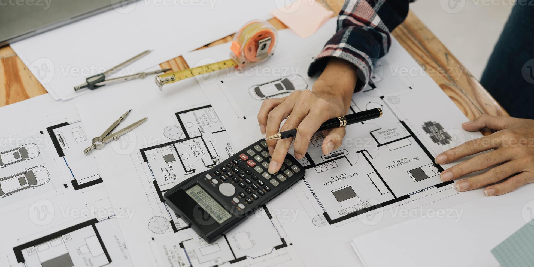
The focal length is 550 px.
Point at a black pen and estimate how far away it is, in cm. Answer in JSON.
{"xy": [333, 122], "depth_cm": 66.2}
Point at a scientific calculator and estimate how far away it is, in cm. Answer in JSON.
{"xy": [230, 190], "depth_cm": 60.8}
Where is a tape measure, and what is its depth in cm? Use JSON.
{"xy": [240, 53], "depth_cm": 74.2}
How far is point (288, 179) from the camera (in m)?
0.630
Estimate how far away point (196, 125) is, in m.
0.683
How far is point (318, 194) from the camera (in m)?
0.630
